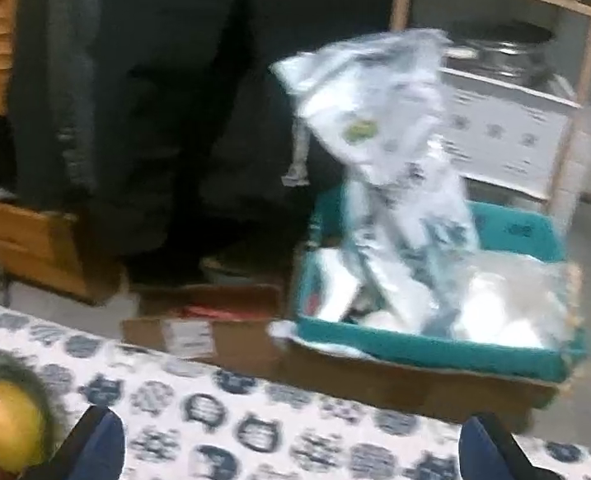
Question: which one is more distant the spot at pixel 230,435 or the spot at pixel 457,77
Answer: spot at pixel 457,77

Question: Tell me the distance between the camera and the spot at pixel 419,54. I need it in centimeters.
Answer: 58.3

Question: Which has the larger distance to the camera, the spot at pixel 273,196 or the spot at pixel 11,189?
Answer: spot at pixel 11,189

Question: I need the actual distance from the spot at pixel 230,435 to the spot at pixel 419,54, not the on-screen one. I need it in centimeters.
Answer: 47.9

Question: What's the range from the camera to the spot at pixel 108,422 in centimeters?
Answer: 10.0

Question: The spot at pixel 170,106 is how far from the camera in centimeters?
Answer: 58.0

